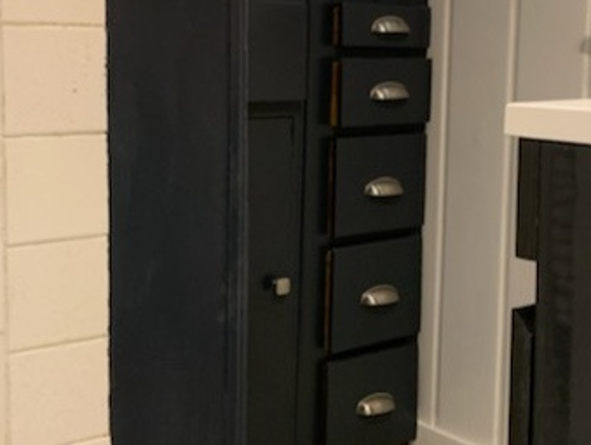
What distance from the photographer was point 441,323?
206cm

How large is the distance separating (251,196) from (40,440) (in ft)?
3.01

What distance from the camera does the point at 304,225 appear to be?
1909 mm

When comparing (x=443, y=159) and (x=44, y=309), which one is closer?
(x=44, y=309)

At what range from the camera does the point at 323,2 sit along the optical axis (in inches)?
74.0

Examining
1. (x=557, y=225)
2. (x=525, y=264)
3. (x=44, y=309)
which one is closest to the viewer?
(x=557, y=225)

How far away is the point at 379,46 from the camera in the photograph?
1926 millimetres

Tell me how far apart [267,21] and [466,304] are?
2.23ft

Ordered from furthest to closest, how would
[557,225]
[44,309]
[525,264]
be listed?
[525,264]
[44,309]
[557,225]

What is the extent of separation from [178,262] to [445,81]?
1.11 meters

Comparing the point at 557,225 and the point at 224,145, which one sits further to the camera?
the point at 224,145

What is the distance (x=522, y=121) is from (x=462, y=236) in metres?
1.31

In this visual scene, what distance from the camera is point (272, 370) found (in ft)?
6.22

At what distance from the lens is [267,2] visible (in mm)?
1776

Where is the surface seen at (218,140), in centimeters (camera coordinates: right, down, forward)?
(-8, -8, 102)

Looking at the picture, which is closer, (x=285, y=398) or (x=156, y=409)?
(x=156, y=409)

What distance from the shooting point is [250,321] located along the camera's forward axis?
1851mm

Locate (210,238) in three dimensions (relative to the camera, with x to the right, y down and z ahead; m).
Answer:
(-0.09, 0.02, 1.03)

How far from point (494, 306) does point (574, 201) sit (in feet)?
4.28

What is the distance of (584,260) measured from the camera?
67 cm

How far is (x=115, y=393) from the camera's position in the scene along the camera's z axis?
3.27ft

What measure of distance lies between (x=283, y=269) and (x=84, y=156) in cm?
98

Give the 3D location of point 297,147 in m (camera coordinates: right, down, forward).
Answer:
(0.00, -0.14, 1.87)
